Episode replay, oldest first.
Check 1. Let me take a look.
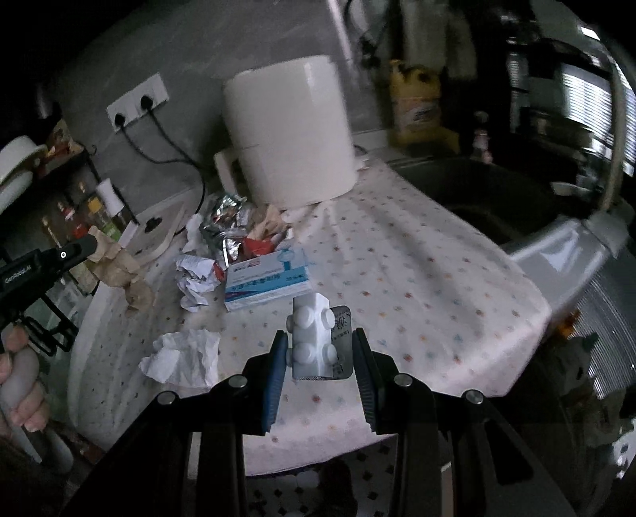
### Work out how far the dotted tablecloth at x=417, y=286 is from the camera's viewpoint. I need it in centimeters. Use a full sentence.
Measured from the camera, the dotted tablecloth at x=417, y=286 is 25.3 centimeters away.

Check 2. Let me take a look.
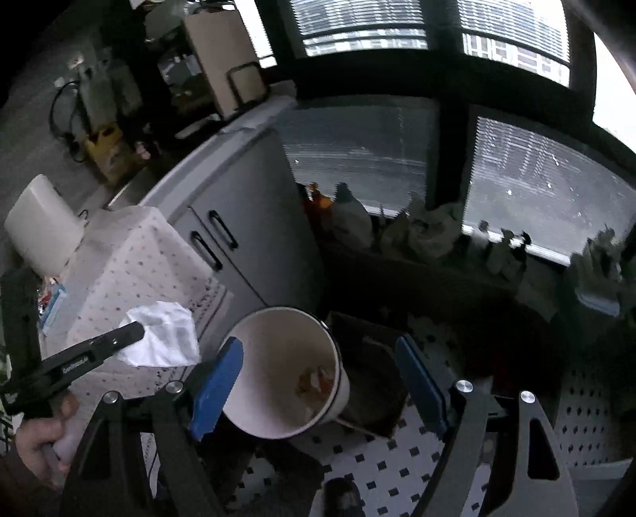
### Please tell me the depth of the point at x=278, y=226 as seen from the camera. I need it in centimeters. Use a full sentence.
The distance from the camera to the point at x=278, y=226 is 70.5 centimeters.

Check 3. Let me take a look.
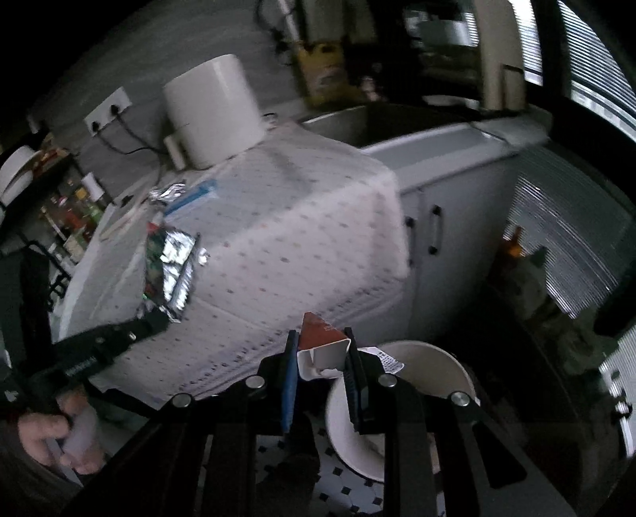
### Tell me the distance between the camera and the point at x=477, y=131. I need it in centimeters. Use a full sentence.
Relative to the camera, the point at x=477, y=131 sits at a depth of 33.9 centimeters.

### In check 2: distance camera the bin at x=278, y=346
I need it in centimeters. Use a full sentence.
In camera coordinates, the bin at x=278, y=346 has a depth of 54.3 centimeters.

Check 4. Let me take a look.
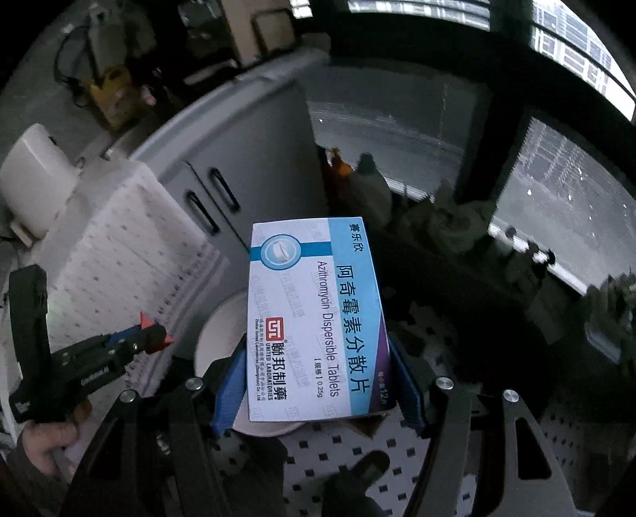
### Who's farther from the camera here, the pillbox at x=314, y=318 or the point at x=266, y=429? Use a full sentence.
Seen from the camera, of the pillbox at x=314, y=318 and the point at x=266, y=429 the further one is the point at x=266, y=429.

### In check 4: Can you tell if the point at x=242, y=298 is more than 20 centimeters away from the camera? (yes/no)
yes

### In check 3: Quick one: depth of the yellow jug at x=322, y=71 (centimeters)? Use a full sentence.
From the lens, the yellow jug at x=322, y=71 is about 55.3 centimeters away.

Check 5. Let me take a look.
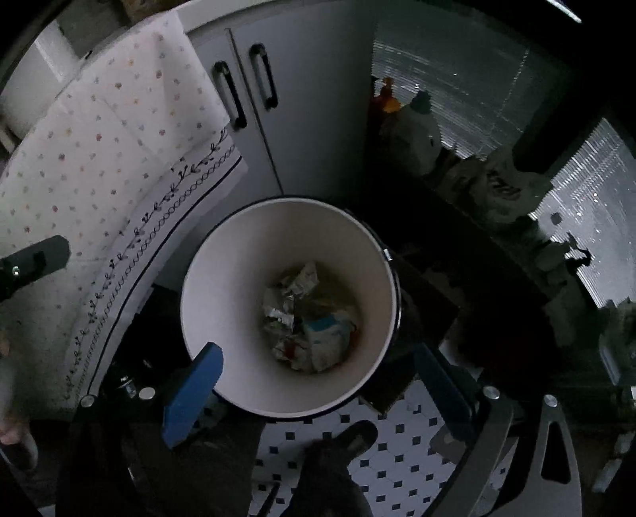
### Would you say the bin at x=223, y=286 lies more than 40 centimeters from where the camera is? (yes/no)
no

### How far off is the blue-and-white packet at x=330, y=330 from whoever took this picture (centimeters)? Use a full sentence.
The photo places the blue-and-white packet at x=330, y=330 at a depth of 37.6 centimeters.

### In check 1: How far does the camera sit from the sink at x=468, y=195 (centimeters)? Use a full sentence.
Relative to the camera, the sink at x=468, y=195 sits at a depth of 53.3 centimeters.

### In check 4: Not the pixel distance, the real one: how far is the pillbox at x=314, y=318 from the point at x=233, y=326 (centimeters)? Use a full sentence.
Measured in 3D, the distance from the pillbox at x=314, y=318 to the point at x=233, y=326 is 37.4 centimeters.

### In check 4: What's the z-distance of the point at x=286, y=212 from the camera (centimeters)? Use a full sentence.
The depth at the point at x=286, y=212 is 64.8 centimeters.

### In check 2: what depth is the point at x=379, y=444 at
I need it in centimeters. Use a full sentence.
The range from the camera to the point at x=379, y=444 is 78.5 centimeters.

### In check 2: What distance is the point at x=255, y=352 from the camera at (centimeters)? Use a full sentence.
Looking through the camera, the point at x=255, y=352 is about 50.2 centimeters away.

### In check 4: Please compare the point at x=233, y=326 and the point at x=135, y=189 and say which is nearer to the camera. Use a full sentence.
Of the point at x=233, y=326 and the point at x=135, y=189, the camera is closer to the point at x=135, y=189.

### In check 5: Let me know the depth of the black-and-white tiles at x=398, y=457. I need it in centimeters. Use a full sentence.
In camera coordinates, the black-and-white tiles at x=398, y=457 have a depth of 72.7 centimeters.

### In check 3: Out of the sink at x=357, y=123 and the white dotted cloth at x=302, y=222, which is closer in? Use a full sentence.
Of the sink at x=357, y=123 and the white dotted cloth at x=302, y=222, the one in front from the camera's view is the white dotted cloth.

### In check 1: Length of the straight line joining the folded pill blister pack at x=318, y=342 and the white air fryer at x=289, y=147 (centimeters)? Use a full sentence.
Between the folded pill blister pack at x=318, y=342 and the white air fryer at x=289, y=147, the distance is 32.6 centimeters.

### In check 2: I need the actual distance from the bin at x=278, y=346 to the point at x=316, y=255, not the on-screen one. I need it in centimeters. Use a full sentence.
As the crow flies, the bin at x=278, y=346 to the point at x=316, y=255 is 49.8 centimeters.

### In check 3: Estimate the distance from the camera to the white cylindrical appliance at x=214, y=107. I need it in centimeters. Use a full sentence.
The white cylindrical appliance at x=214, y=107 lies at roughly 41.0 centimeters from the camera.

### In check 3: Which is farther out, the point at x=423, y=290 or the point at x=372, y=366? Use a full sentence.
Given the point at x=423, y=290 and the point at x=372, y=366, the farther one from the lens is the point at x=423, y=290.

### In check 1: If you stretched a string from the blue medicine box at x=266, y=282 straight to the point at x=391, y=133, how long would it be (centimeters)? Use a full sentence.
A straight line from the blue medicine box at x=266, y=282 to the point at x=391, y=133 would be 55.0 centimeters long.

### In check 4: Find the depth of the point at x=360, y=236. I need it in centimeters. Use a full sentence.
The estimated depth of the point at x=360, y=236 from the camera is 12.8 centimeters.

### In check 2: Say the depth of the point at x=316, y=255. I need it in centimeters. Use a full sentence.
Measured from the camera, the point at x=316, y=255 is 97.3 centimeters away.

